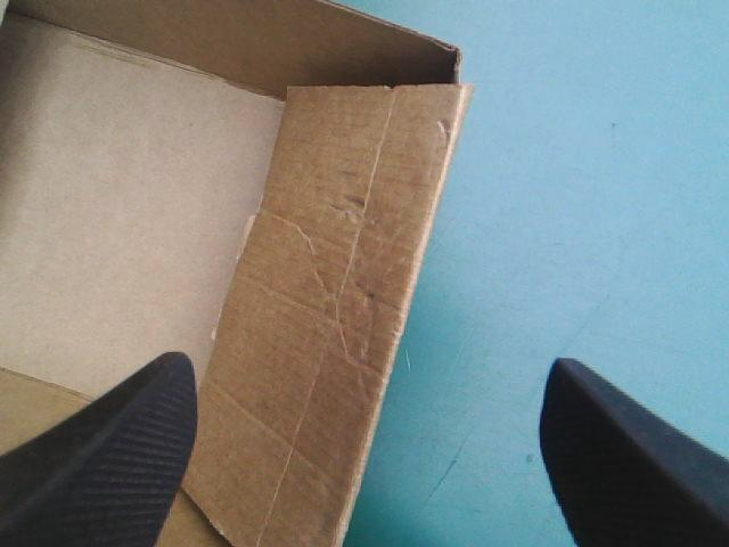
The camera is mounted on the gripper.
Along the gripper's forward direction, how far do the fingertips have left to the box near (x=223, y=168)?
A: 18.1 centimetres B: 10.7 centimetres C: 3.7 centimetres D: 6.3 centimetres
Answer:
A
From the wrist camera's point of view, how high or low is the box relative to the gripper's aim, in cm?
Answer:
Up 0.9 centimetres.
sideways offset the box vs gripper
A: left 7.3 centimetres B: right 7.3 centimetres
Answer:
A
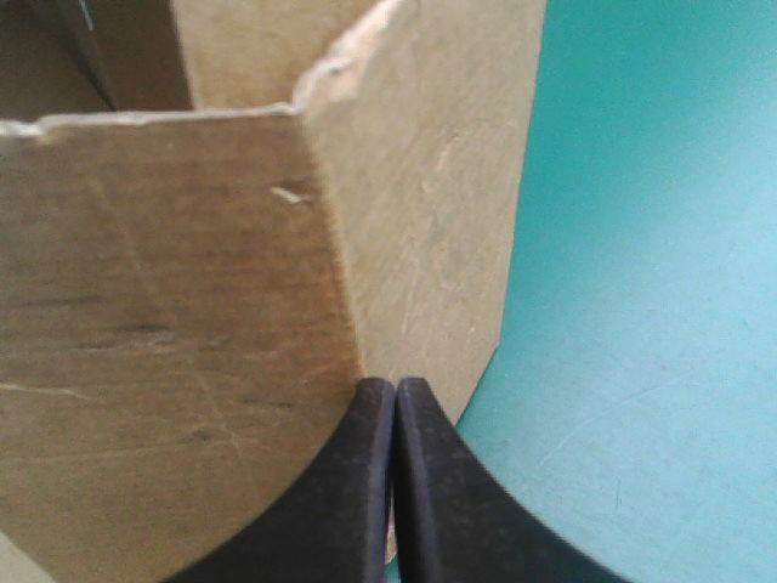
From the wrist camera's point of view, how high or low is the brown box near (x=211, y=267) relative to the gripper's aim?
A: down 3.9 centimetres B: up 3.9 centimetres
Answer:
B
sideways offset the brown box vs gripper
A: left 2.9 centimetres B: right 2.9 centimetres
Answer:
A
